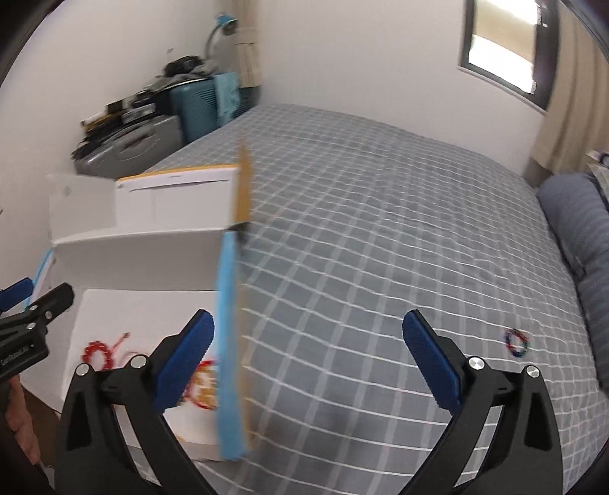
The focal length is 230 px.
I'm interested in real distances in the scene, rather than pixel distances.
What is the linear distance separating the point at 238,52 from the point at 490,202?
1.25 m

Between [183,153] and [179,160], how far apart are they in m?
0.06

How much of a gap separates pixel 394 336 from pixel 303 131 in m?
0.83

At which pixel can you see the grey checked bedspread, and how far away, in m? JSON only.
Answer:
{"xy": [380, 228], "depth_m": 0.485}

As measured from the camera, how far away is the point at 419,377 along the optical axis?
250mm

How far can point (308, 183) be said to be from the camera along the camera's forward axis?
602 millimetres

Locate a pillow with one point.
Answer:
[582, 236]

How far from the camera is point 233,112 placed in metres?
0.95

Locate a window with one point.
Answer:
(502, 50)

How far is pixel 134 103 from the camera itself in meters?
0.61

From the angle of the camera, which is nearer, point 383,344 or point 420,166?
point 383,344

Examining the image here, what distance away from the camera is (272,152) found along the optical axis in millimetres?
734

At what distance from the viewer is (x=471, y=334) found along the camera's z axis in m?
0.30

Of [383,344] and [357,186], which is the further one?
[357,186]

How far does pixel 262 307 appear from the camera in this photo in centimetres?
31.9

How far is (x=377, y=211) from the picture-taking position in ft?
1.75

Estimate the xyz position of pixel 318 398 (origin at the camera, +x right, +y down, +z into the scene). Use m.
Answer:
(0.009, 0.175, 0.234)

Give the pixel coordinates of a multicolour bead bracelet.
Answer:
(516,342)

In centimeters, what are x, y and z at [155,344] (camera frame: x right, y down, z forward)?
(-21.5, 13.3, 25.1)

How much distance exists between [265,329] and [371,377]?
0.497ft

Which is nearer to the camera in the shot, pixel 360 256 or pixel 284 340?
pixel 284 340
